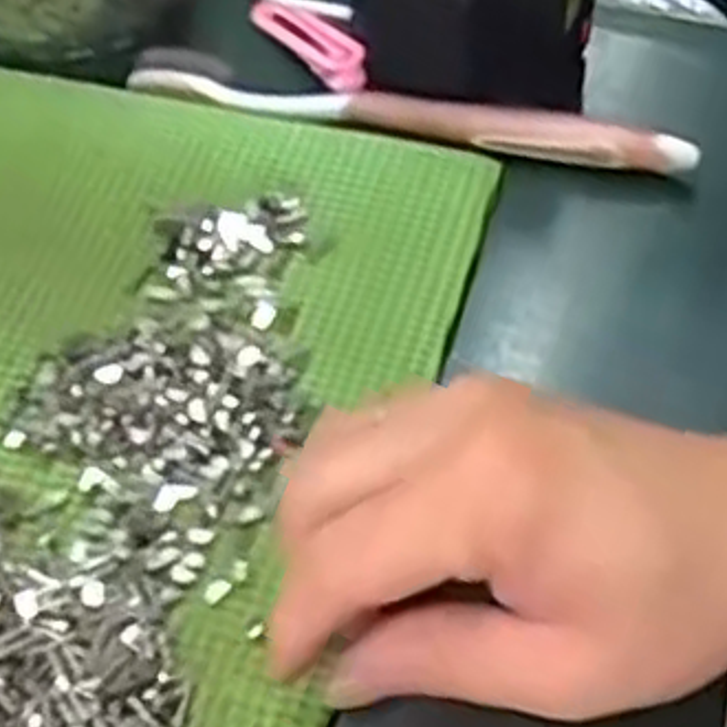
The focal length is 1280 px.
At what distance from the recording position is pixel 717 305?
1.232ft

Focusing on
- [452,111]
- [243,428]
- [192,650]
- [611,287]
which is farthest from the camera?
[452,111]

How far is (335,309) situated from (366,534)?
0.433 ft

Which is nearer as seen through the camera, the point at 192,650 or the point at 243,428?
the point at 192,650

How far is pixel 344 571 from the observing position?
252mm

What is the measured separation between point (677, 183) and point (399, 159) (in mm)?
91

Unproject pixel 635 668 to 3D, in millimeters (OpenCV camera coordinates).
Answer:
(56, 63, 256)

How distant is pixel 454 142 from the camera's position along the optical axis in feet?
1.378

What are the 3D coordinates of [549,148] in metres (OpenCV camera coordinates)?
(0.060, -0.069, 0.412)

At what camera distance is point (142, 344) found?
0.363 m

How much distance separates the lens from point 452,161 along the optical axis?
407 mm

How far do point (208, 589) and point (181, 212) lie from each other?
5.12 inches

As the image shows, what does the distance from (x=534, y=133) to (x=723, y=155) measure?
0.071 m

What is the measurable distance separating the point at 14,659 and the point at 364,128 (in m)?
0.209

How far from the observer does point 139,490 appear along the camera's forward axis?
13.23 inches

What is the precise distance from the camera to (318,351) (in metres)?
0.364

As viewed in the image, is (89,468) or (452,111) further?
(452,111)

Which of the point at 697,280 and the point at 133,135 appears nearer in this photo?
the point at 697,280

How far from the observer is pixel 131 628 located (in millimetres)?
310

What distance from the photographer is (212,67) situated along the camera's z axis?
436 mm

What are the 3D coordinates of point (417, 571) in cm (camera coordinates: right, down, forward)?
(1.1, 4.1, 24.7)

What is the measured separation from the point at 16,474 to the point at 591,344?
0.166 metres

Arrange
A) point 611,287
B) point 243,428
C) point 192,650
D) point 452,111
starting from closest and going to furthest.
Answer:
point 192,650 < point 243,428 < point 611,287 < point 452,111
